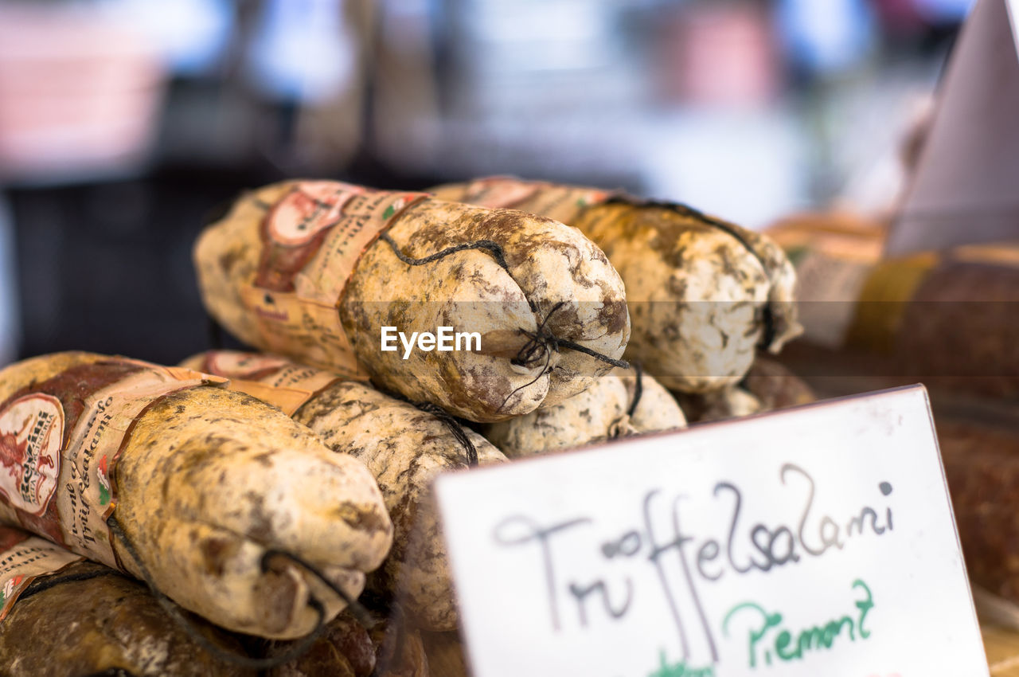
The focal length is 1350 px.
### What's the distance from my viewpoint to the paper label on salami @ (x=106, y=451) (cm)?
37.2 cm, roughly.

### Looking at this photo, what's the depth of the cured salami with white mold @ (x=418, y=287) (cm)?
39.0 cm.

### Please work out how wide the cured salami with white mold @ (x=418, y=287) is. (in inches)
I'd estimate 2.3 in.

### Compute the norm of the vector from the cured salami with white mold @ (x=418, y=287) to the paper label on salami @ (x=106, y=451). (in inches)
About 3.8 in.

